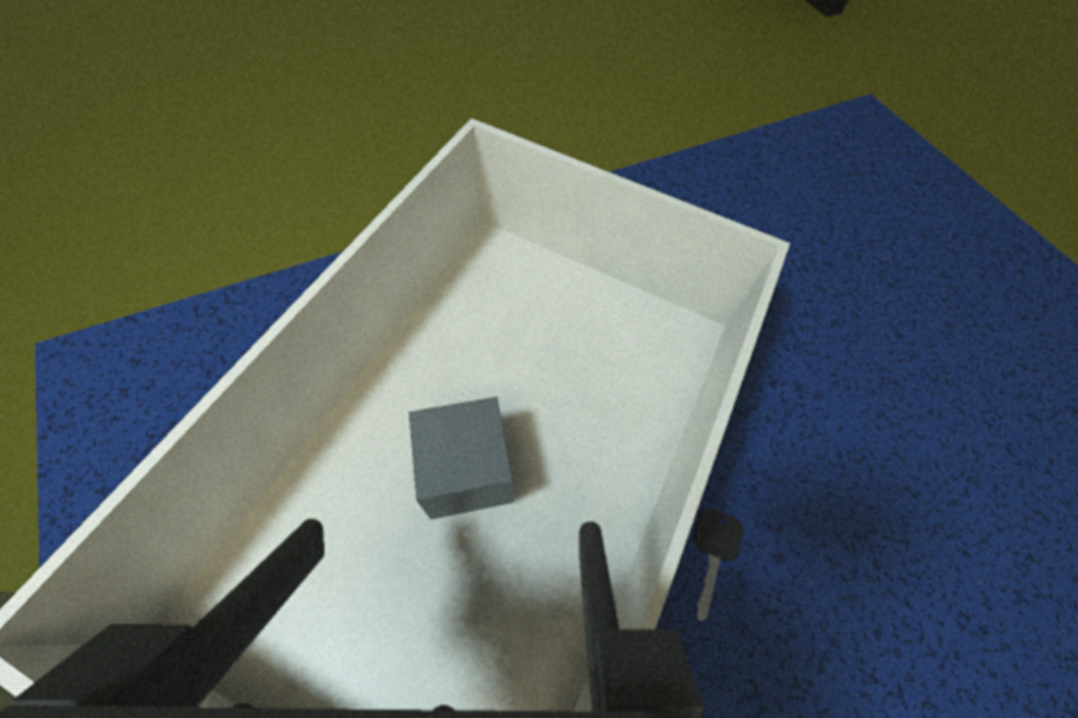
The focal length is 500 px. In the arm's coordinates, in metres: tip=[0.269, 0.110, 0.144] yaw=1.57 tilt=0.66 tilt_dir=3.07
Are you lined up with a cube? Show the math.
Cube: pixel (460, 458)
Where the gripper would land if it went straight down: (474, 570)
Error right in the image: about -0.007 m
Error up in the image: about 0.045 m
Image right, in the arm's axes = (cos(yaw), sin(yaw)) = (cos(1.57), sin(1.57)) = (0.001, 1.000)
Image up, in the arm's axes = (-sin(yaw), cos(yaw)) = (-1.000, 0.001)
Move = error right * image right + error up * image up = -0.007 * (0.001, 1.000) + 0.045 * (-1.000, 0.001) = (-0.045, -0.007) m
Goal = tip + move = (0.269, 0.110) + (-0.045, -0.007) = (0.224, 0.103) m
Length of the move = sqrt((-0.045)^2 + (-0.007)^2) = 0.046 m
Lined up (within 0.02 m)? 0.046 >= 0.02, so no
